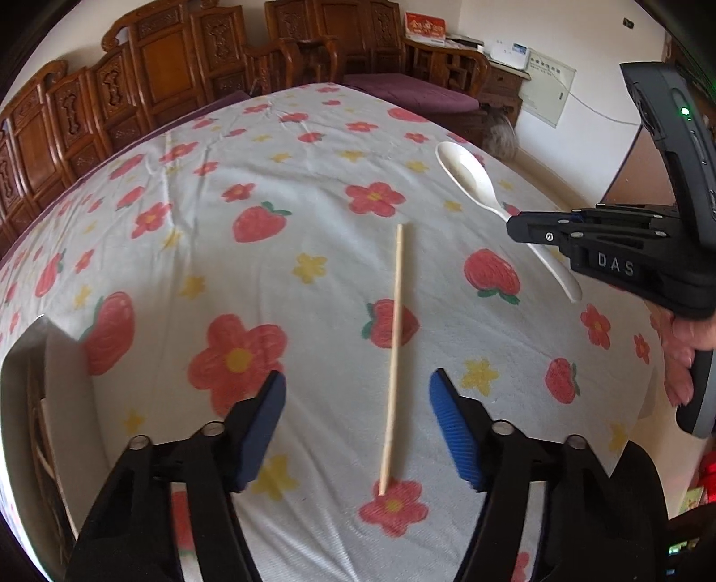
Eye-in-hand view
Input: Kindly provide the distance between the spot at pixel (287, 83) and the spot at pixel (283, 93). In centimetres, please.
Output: I'd say 14.4 centimetres.
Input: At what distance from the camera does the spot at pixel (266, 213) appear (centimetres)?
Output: 22.7 centimetres, roughly.
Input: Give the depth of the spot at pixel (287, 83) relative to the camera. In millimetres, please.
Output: 530 millimetres or so.
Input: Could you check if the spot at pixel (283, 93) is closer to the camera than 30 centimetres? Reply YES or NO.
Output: NO
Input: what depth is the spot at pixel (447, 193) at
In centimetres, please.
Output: 25.3 centimetres.
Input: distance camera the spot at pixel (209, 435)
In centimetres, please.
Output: 6.7 centimetres from the camera.
